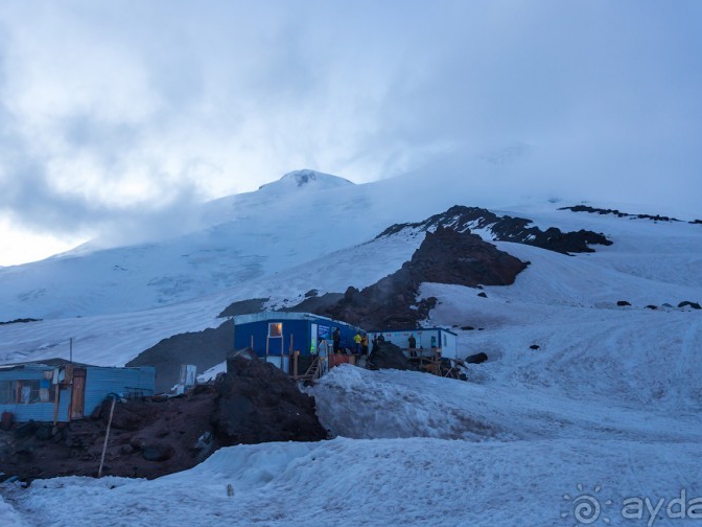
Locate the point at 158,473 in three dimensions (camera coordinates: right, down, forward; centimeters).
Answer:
(-461, 502, 1466)

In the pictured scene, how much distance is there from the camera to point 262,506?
992 centimetres

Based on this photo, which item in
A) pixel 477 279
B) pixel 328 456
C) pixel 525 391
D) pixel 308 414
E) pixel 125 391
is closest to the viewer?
pixel 328 456

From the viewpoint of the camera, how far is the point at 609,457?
11.3 m

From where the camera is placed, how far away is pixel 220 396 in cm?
1698

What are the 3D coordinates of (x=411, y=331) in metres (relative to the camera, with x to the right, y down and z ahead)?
(3.03, 3.46, 31.06)

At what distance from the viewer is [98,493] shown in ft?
34.1

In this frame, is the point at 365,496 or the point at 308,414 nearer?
the point at 365,496

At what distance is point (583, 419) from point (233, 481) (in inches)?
486

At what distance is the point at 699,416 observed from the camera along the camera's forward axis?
20.6 metres

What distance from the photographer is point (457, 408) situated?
1866cm

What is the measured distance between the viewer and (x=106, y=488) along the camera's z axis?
11.0 meters

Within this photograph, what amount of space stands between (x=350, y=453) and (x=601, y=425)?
1003 cm

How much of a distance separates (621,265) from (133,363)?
48286 mm

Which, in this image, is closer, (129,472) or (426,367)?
(129,472)

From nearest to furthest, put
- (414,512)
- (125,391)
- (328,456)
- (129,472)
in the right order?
(414,512) < (328,456) < (129,472) < (125,391)

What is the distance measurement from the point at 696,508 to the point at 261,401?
36.2 ft

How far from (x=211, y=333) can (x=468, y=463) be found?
38.8m

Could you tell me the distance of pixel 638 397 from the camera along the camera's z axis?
2449cm

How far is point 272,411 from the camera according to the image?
16.8 m

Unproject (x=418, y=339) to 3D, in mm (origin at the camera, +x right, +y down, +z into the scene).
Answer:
(3365, 3793, 30772)

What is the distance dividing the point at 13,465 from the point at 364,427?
30.9 ft

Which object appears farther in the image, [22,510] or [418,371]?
[418,371]
